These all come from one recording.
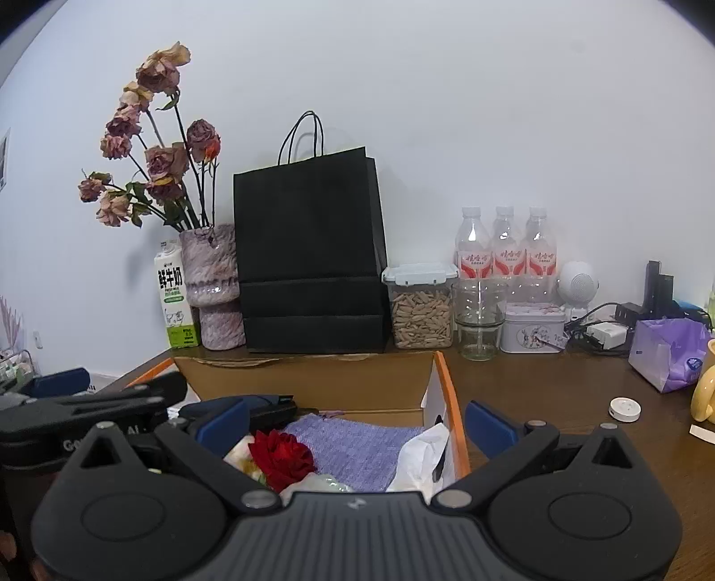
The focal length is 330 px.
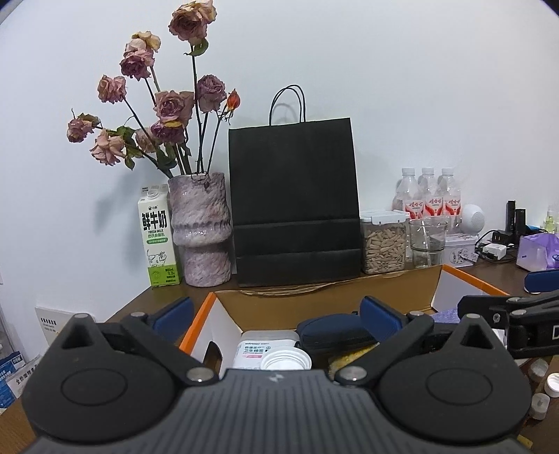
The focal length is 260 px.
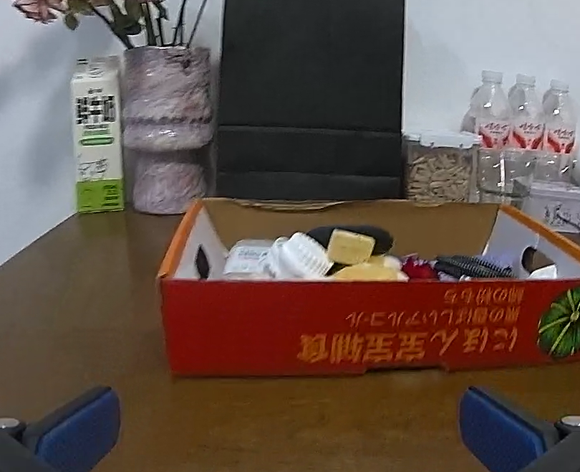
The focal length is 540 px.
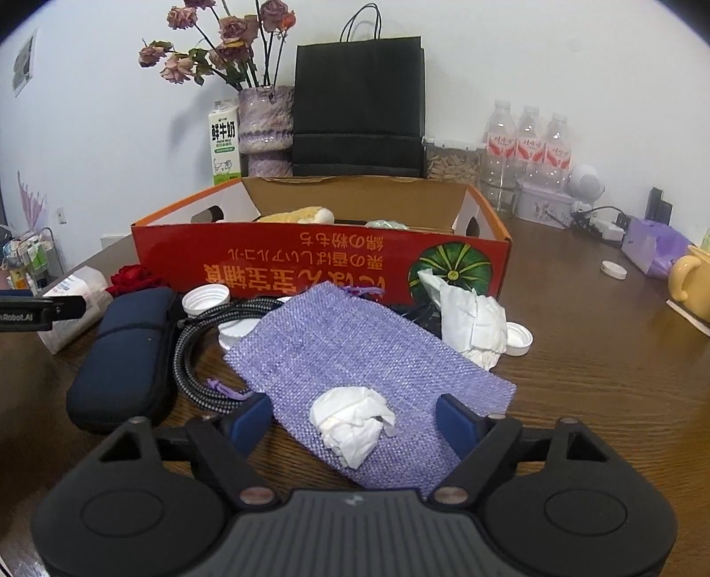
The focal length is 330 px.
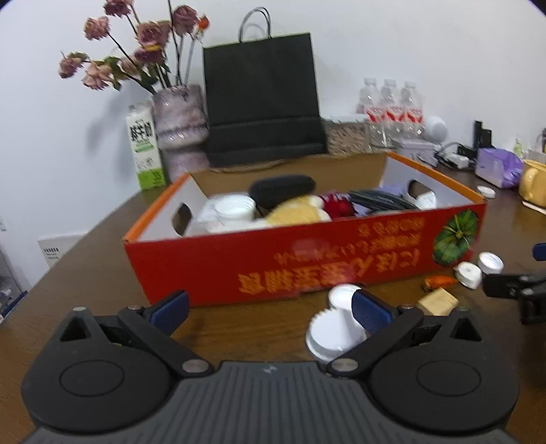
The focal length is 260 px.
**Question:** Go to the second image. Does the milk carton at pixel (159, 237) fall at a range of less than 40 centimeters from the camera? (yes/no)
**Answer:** No

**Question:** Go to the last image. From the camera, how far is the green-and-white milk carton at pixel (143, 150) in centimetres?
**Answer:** 58.7 centimeters

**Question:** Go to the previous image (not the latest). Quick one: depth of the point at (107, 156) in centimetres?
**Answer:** 84.8 centimeters

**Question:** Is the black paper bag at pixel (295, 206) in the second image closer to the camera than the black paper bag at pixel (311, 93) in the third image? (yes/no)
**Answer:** Yes

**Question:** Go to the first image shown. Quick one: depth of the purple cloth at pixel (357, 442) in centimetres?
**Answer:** 29.6 centimeters

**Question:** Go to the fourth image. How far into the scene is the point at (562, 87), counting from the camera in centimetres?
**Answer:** 46.5 centimeters

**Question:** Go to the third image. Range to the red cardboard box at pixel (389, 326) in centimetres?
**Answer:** 34.5 centimeters

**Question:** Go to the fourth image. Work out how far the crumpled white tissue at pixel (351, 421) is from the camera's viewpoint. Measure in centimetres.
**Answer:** 14.8 centimeters

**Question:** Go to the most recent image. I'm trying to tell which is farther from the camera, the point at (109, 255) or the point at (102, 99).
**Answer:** The point at (102, 99)

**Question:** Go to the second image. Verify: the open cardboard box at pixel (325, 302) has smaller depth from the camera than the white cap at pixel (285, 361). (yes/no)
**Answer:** No

